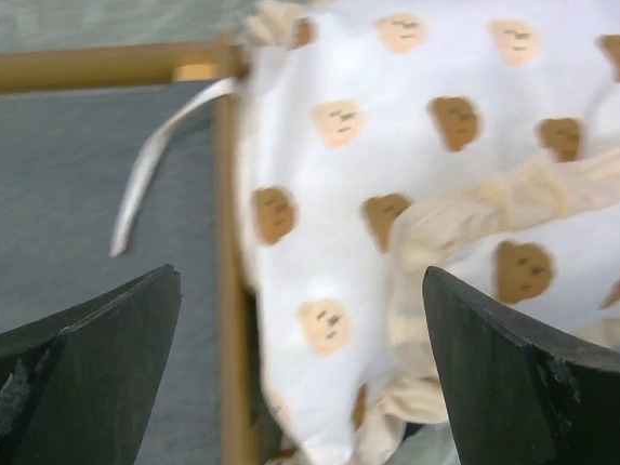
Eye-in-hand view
How much distance lies between pixel (x=451, y=77) and pixel (x=215, y=47), point to point (millimeters)? Roughly is fine. Don't use digits.

one hundred eighty-eight millimetres

Which one is closer up, pixel (x=231, y=374) or pixel (x=535, y=408)?

pixel (x=535, y=408)

Depth of pixel (x=451, y=77) from the viewer (millimeters)? Roughly is fine. Don't use digits.

three hundred millimetres

what depth is pixel (x=250, y=402) at
In millimeters, please. Roughly is fine. Don't use digits.

three hundred eighteen millimetres

distance camera pixel (x=134, y=390)
In millimeters, please. Roughly is fine. Don't use digits.

one hundred fourteen millimetres

